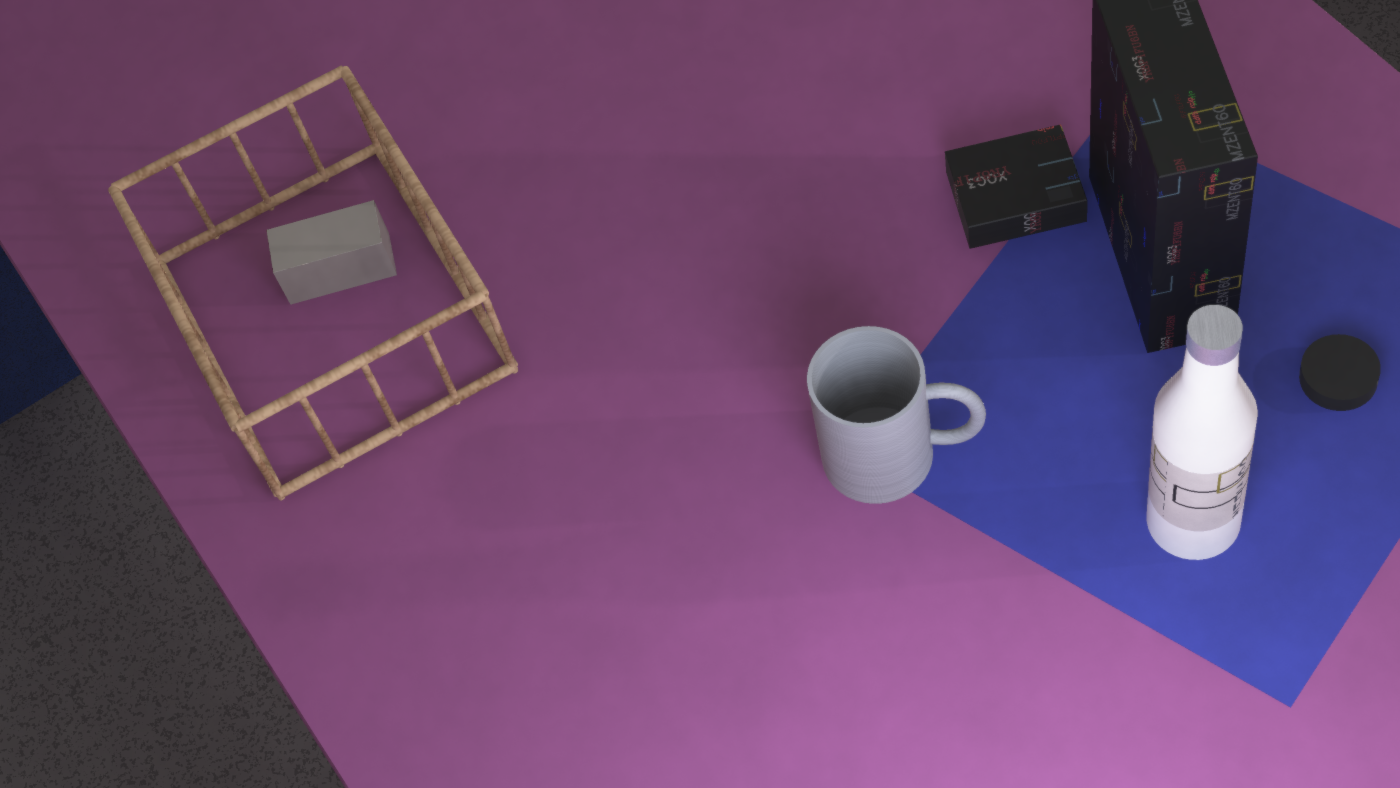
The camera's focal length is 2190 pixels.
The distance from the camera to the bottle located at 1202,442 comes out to 128 cm.
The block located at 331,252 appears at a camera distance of 158 cm.
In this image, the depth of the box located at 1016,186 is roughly 154 cm.
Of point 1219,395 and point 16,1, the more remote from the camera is point 16,1.
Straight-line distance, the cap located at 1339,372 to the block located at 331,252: 70 cm.
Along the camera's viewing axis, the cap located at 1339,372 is 144 cm out.
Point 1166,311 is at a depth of 145 cm.
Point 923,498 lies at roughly 145 cm from the camera.
